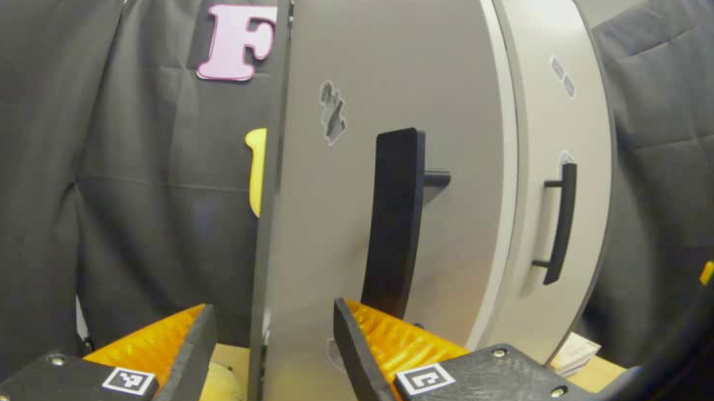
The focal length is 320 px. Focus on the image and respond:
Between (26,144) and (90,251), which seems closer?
(26,144)

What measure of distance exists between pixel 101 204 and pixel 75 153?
0.645 ft

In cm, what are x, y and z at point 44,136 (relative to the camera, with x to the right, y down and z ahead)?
(-80.3, -15.2, 49.2)

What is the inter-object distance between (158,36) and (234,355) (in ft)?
4.007

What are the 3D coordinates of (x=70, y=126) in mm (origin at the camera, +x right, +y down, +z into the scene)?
(-810, -209, 592)

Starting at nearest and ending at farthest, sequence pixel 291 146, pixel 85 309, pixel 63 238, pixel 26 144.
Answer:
pixel 291 146
pixel 26 144
pixel 63 238
pixel 85 309

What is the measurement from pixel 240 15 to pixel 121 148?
2.179ft

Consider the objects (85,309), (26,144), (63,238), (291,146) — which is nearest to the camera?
(291,146)

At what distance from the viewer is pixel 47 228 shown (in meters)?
0.526

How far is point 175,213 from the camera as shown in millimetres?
766

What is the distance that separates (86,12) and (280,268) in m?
1.065

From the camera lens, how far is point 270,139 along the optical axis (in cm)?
34.2

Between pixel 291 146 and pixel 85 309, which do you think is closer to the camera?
pixel 291 146

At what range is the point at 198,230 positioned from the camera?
0.788 m

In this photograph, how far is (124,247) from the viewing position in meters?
0.713

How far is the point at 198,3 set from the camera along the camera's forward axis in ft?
2.632

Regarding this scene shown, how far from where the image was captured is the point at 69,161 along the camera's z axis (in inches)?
23.90

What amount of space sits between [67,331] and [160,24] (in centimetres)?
122.6

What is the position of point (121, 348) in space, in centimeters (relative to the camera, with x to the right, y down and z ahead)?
(-7.8, 6.9, 8.0)

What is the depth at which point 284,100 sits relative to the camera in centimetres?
34.1

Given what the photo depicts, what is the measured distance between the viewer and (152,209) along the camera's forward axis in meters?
0.743

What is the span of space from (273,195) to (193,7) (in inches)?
39.56

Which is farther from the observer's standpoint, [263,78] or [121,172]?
[263,78]
